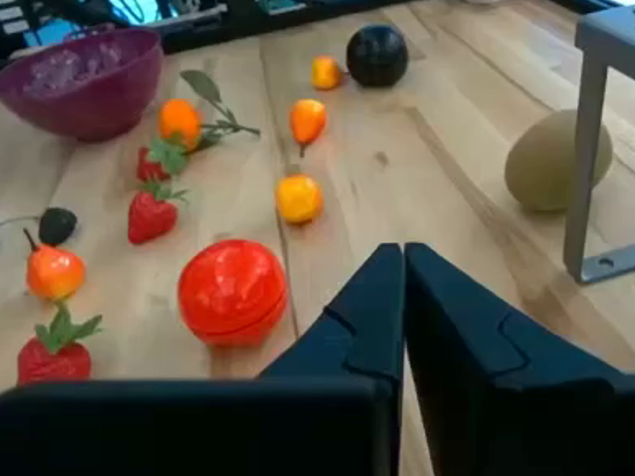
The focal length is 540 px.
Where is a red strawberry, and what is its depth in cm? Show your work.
Pixel: (53, 357)
Opposite edges: (29, 341), (87, 353)
Size in the image = √((87 - 29)² + (353 - 341)²) = 59 px
True size ≈ 2.9 cm
Depth = focal length × true size / size in the image = 540 × 2.9 / 59 = 26.5 cm
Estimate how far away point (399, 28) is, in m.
0.636
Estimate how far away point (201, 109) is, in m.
0.529
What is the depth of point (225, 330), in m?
0.251
